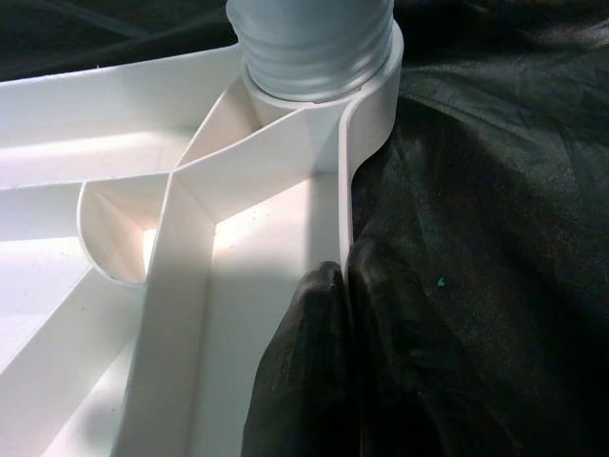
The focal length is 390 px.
### Find out if pixel x=529, y=223 is farther than 300 millimetres from the camera
(yes/no)
No.

### what is distance of pixel x=584, y=278 to the camera
108 millimetres.

### How far do you reckon pixel x=119, y=327 is from pixel x=529, y=223?
141 millimetres.

### Can you estimate how far pixel x=584, y=278 is from pixel x=258, y=181?
110 millimetres.

